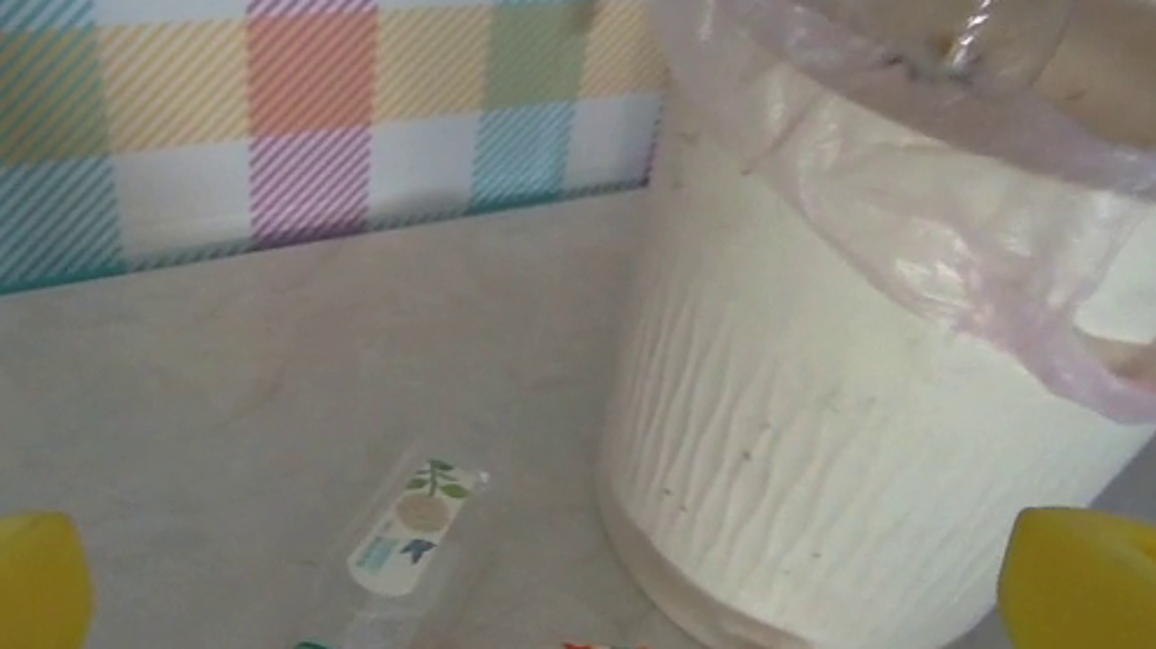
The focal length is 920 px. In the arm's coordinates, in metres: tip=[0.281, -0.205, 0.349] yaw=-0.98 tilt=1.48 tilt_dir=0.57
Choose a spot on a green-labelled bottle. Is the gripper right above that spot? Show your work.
Green-labelled bottle: pixel (350, 643)
Spot straight below the gripper: below the picture
Error right in the picture ≈ -0.030 m
Error up in the picture ≈ 0.165 m
Picture right, in the arm's axes = (cos(yaw), sin(yaw)) = (cos(-0.98), sin(-0.98)) = (0.557, -0.830)
Picture up, in the arm's axes = (-sin(yaw), cos(yaw)) = (0.830, 0.557)
Move = error right * picture right + error up * picture up = -0.030 * (0.557, -0.830) + 0.165 * (0.830, 0.557) = (0.120, 0.117) m
Target = tip + move = (0.281, -0.205) + (0.120, 0.117) = (0.401, -0.088) m
Length of the move = sqrt(0.120^2 + 0.117^2) = 0.168 m
Lined up (within 0.02 m)? 0.168 >= 0.02, so no
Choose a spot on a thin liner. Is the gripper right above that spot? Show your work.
Thin liner: pixel (968, 212)
Spot straight below the gripper: below the picture
Error right in the picture ≈ 0.136 m
Error up in the picture ≈ 0.167 m
Picture right, in the arm's axes = (cos(yaw), sin(yaw)) = (cos(-0.98), sin(-0.98)) = (0.557, -0.830)
Picture up, in the arm's axes = (-sin(yaw), cos(yaw)) = (0.830, 0.557)
Move = error right * picture right + error up * picture up = 0.136 * (0.557, -0.830) + 0.167 * (0.830, 0.557) = (0.214, -0.020) m
Target = tip + move = (0.281, -0.205) + (0.214, -0.020) = (0.495, -0.225) m
Length of the move = sqrt(0.214^2 + (-0.020)^2) = 0.215 m
Lined up (within 0.02 m)? 0.215 >= 0.02, so no
